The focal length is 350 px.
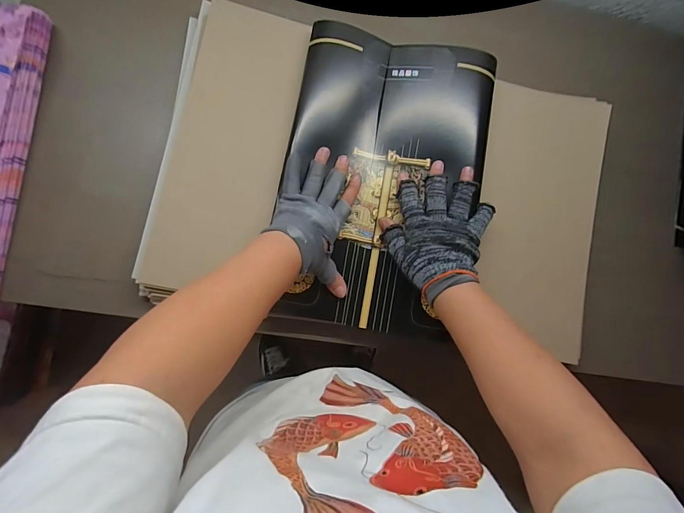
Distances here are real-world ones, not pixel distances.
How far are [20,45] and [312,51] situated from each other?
35.2 centimetres

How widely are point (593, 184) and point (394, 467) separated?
0.515 meters

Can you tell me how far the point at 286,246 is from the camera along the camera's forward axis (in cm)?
36.2

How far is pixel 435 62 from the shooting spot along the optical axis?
473mm

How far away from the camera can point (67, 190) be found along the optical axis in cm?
46.2

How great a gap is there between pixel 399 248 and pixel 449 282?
0.078 meters

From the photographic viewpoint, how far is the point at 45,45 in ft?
1.518

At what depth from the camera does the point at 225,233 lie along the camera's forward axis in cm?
49.4

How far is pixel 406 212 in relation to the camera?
0.459 meters

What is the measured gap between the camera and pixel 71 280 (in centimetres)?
45.9

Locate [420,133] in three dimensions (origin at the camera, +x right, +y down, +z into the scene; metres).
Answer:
(0.106, -0.168, 0.480)

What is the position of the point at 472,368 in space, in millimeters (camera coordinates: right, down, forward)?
(132, 113, 358)

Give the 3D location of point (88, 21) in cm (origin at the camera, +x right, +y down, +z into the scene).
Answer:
(-35.1, -32.6, 48.9)

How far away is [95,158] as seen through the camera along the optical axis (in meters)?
0.477

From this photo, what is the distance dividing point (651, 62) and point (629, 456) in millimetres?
672

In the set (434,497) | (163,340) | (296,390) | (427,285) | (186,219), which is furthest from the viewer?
(186,219)

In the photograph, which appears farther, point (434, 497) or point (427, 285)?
point (427, 285)

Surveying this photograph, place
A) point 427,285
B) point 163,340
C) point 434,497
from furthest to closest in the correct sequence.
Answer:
1. point 427,285
2. point 163,340
3. point 434,497

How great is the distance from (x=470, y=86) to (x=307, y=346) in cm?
92.9

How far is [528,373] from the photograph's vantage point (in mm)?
312

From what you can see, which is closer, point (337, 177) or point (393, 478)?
point (393, 478)

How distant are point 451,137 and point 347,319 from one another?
0.917 ft

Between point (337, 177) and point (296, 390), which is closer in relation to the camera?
point (296, 390)
